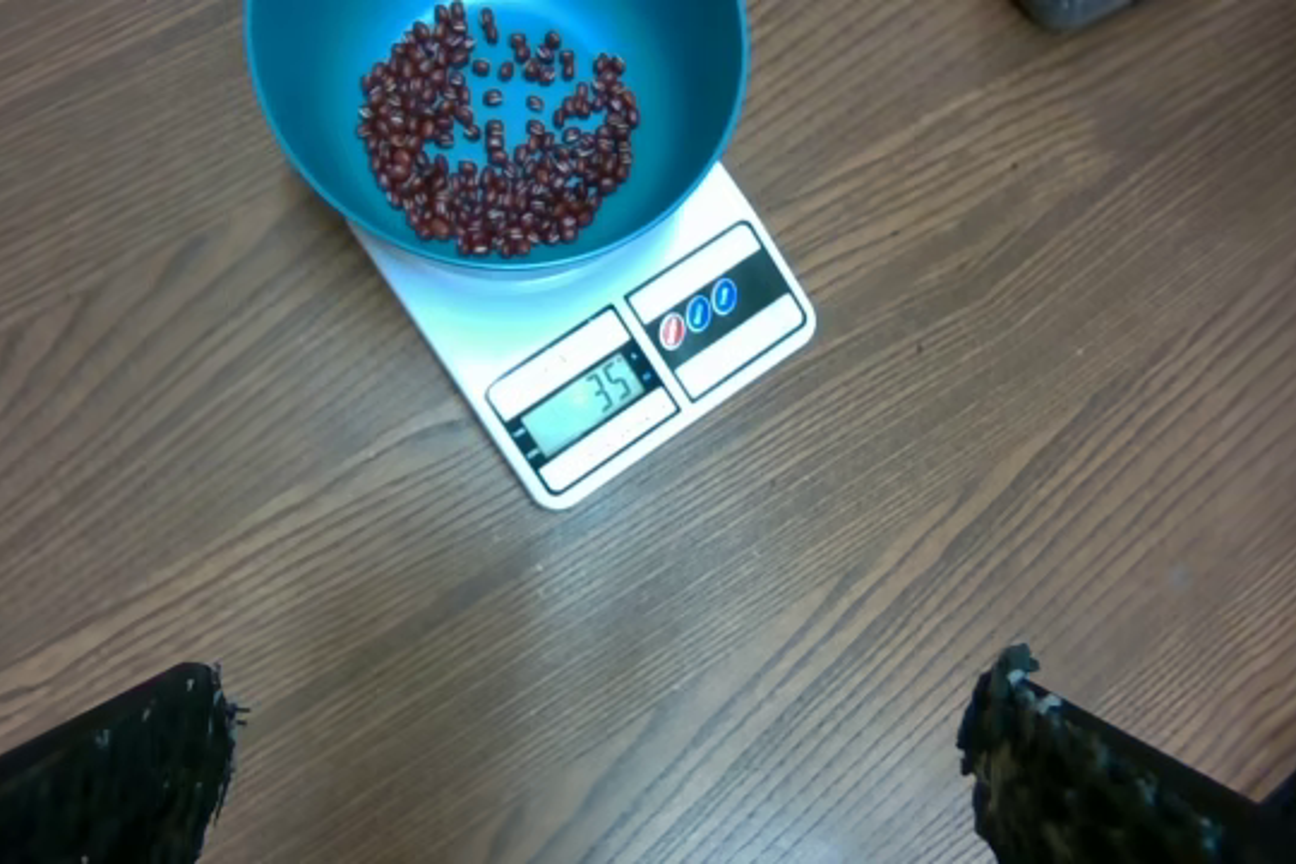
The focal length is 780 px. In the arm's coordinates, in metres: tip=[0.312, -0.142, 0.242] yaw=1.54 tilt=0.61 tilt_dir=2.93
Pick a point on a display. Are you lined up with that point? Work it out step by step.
Display: at (603, 392)
Going straight down, the gripper lands at: (535, 588)
Error right in the image ≈ 0.026 m
Error up in the image ≈ 0.084 m
Image right, in the arm's axes = (cos(yaw), sin(yaw)) = (cos(1.54), sin(1.54)) = (0.031, 1.000)
Image up, in the arm's axes = (-sin(yaw), cos(yaw)) = (-1.000, 0.031)
Move = error right · image right + error up · image up = 0.026 · (0.031, 1.000) + 0.084 · (-1.000, 0.031) = (-0.083, 0.029) m
Target = tip + move = (0.312, -0.142) + (-0.083, 0.029) = (0.229, -0.113) m
Length of the move = √((-0.083)² + 0.029²) = 0.088 m
Lined up (within 0.02 m)? 0.088 ≥ 0.02, so no
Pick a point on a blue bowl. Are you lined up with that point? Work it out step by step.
Blue bowl: at (315, 39)
Going straight down, the gripper lands at: (535, 588)
Error right in the image ≈ -0.089 m
Error up in the image ≈ 0.201 m
Image right, in the arm's axes = (cos(yaw), sin(yaw)) = (cos(1.54), sin(1.54)) = (0.031, 1.000)
Image up, in the arm's axes = (-sin(yaw), cos(yaw)) = (-1.000, 0.031)
Move = error right · image right + error up · image up = -0.089 · (0.031, 1.000) + 0.201 · (-1.000, 0.031) = (-0.204, -0.083) m
Target = tip + move = (0.312, -0.142) + (-0.204, -0.083) = (0.108, -0.225) m
Length of the move = √((-0.204)² + (-0.083)²) = 0.220 m
Lined up (within 0.02 m)? 0.220 ≥ 0.02, so no
